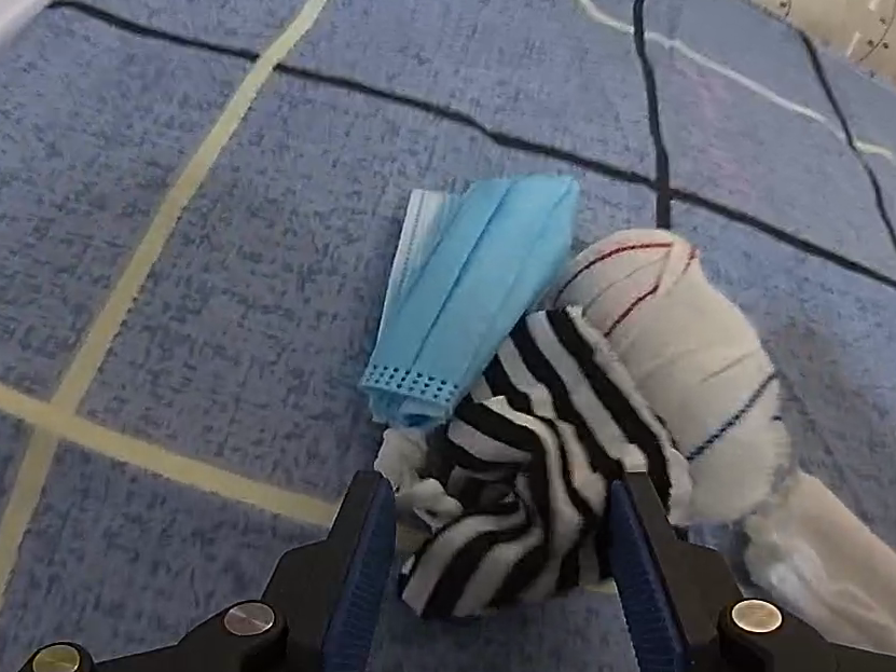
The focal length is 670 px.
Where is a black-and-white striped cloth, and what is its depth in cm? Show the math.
Position in the image: (526, 457)
Edge pixels: (408, 559), (640, 394)
Size in the image = √((640 - 408)² + (559 - 394)²) = 285 px
Real size ≈ 6.2 cm
Depth = focal length · real size / size in the image = 670 · 6.2 / 285 = 14.6 cm
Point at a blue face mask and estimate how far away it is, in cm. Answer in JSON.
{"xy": [478, 258], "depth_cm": 16.4}
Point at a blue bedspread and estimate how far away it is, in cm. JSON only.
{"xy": [58, 395], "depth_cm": 13.7}
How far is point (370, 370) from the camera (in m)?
0.151
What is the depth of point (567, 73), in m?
0.294
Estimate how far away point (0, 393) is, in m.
0.131
